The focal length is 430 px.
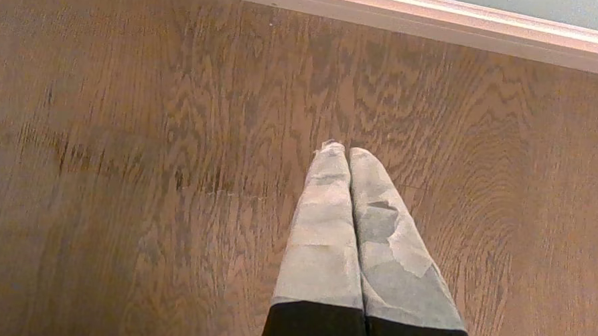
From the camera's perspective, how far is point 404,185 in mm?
597

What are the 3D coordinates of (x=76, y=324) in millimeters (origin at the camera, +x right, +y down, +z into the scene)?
(-297, 208, 567)

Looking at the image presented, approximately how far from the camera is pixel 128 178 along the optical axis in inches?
23.17

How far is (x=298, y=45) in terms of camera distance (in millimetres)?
613

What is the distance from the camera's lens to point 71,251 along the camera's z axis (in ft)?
1.89

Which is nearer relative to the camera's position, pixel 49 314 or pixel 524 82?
pixel 49 314

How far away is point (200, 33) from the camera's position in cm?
61.1

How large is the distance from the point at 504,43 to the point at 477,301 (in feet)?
1.19

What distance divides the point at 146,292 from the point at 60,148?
23.0cm

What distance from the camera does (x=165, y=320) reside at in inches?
22.46

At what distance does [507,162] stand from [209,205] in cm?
42.3

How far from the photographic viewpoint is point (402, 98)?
61.0 centimetres

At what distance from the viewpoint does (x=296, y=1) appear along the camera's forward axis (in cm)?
59.9

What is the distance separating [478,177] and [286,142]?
27.5 cm

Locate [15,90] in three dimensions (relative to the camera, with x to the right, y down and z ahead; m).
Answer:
(-0.390, -0.106, 0.596)

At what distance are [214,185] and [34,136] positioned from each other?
25.5 centimetres

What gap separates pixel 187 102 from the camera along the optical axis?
0.60 metres

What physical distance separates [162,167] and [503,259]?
49.2 centimetres

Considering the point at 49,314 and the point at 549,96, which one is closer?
the point at 49,314

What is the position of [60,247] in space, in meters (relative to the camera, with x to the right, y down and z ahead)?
(-0.321, 0.107, 0.577)
